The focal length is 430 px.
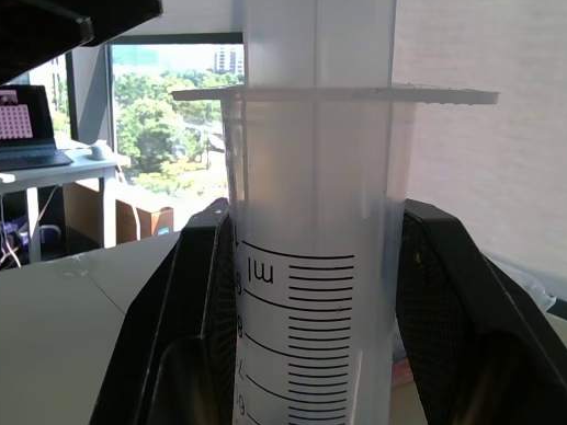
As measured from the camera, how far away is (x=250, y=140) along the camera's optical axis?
3.04 inches

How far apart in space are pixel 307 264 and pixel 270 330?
0.016 m

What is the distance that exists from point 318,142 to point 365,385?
50mm

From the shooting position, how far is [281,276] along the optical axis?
8.2 centimetres

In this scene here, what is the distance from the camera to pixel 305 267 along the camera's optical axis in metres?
0.080

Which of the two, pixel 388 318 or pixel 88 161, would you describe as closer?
pixel 388 318

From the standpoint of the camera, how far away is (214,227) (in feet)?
0.265

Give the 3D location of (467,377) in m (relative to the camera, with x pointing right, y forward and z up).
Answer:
(0.026, 0.065, -0.024)

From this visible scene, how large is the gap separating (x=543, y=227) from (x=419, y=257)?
25.73 inches

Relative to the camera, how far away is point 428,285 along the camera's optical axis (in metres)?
0.075

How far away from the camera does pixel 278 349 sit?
0.283 feet

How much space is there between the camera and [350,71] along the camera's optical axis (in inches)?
2.91

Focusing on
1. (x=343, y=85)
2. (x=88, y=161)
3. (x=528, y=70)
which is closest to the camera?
(x=343, y=85)

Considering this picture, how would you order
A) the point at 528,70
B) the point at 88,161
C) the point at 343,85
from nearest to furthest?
1. the point at 343,85
2. the point at 528,70
3. the point at 88,161

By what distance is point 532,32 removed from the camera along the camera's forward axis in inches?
22.53

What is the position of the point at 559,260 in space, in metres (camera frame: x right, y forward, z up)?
(0.388, 0.632, -0.067)

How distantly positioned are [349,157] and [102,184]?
4.404 feet

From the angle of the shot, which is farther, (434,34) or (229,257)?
(434,34)

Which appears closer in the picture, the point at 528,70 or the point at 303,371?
the point at 303,371

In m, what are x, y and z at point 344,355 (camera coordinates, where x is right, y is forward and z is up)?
(0.012, 0.086, -0.028)

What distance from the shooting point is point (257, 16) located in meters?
0.075

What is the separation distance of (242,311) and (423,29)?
2.290ft

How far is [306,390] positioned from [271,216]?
36 millimetres
